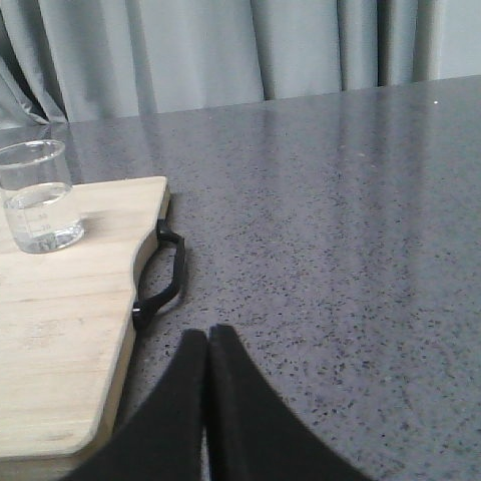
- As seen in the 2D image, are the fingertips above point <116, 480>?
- Yes.
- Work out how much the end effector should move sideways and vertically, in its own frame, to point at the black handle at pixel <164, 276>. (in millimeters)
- 29 millimeters to the left / 66 millimeters down.
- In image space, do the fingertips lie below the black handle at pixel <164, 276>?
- Yes.
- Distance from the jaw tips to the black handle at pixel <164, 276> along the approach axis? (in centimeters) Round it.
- ~18 centimeters.
